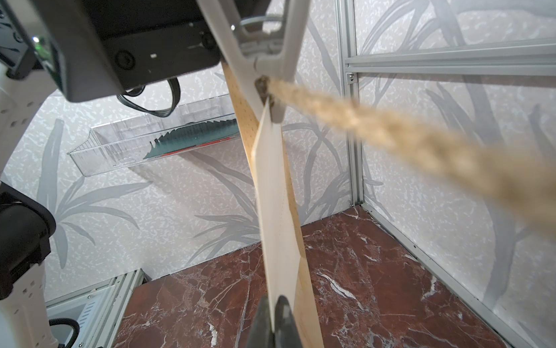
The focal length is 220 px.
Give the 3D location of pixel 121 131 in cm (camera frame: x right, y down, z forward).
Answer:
(-37.9, -9.4, 53.2)

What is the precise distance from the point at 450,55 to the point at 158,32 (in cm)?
39.4

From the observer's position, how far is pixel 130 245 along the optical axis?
0.648m

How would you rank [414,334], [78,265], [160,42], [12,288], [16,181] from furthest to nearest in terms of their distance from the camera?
[78,265]
[16,181]
[414,334]
[12,288]
[160,42]

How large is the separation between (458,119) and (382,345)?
37.6 centimetres

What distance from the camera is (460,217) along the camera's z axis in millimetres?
428

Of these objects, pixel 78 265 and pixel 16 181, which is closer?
pixel 16 181

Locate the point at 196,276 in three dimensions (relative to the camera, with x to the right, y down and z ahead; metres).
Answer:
(-0.223, 0.263, 0.607)

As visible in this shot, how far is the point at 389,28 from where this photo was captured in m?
0.458

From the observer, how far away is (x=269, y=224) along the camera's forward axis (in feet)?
0.280

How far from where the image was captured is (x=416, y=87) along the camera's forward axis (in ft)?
1.433

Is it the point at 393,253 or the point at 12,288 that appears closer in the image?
the point at 12,288

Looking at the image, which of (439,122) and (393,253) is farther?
(393,253)

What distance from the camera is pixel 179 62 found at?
10.8cm

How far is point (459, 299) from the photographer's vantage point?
16.78 inches

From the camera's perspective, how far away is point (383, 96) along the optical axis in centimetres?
52.6

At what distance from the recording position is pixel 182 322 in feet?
1.640

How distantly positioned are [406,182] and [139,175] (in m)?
0.671

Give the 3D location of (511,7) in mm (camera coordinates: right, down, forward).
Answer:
(279, -185, 279)

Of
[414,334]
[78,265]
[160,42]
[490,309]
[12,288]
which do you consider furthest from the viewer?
[78,265]

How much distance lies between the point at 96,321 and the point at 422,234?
825 millimetres

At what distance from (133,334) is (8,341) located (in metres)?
0.244

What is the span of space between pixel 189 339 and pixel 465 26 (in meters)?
0.704
